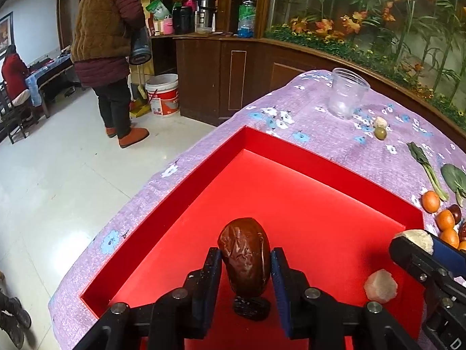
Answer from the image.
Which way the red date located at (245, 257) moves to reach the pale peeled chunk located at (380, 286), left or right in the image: right.
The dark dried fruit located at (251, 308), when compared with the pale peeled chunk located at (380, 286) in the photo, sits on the left.
